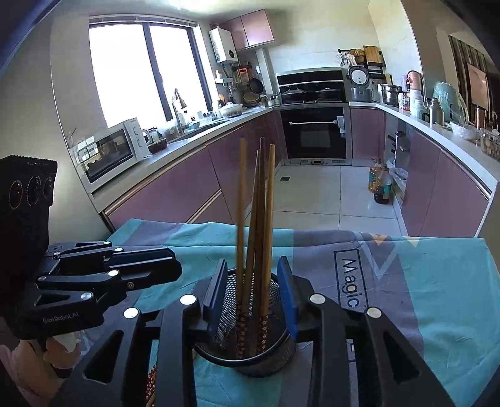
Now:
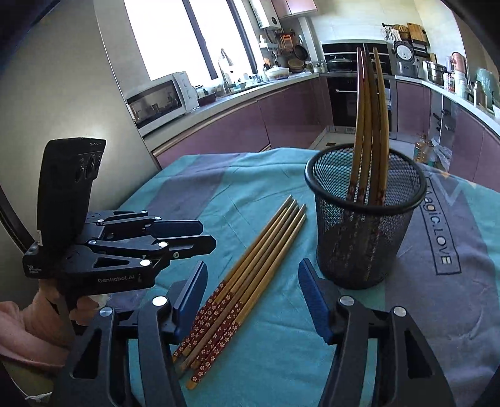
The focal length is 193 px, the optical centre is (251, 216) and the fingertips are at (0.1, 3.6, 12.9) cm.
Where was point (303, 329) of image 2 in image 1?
[222, 404]
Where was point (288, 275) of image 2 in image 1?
[203, 361]
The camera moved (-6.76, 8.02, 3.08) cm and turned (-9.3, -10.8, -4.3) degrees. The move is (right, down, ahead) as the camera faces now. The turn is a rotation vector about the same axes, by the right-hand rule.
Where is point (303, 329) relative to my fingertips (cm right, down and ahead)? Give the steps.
Same point in image 1: (222, 404)
Lens distortion: too large to triangulate
Depth by eye ≈ 13.2 cm
Right of the camera ≈ 4.1 cm
Down from the camera ≈ 9.0 cm
Offset = (right, down, depth) - fingertips = (4.1, 9.0, 13.2) - (0.1, 3.6, 12.9) = (4.0, 5.4, 0.3) cm
Would closing now pinch that exact spot? no
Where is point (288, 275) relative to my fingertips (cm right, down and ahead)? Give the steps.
Same point in image 1: (203, 361)
Lens distortion: too large to triangulate
Depth by eye ≈ 17.4 cm
Right of the camera ≈ 3.4 cm
Down from the camera ≈ 5.5 cm
Offset = (right, down, depth) - fingertips = (3.4, 5.5, 17.4) - (0.1, 3.6, 12.9) = (3.3, 1.9, 4.5) cm
Would closing now pinch that exact spot? no
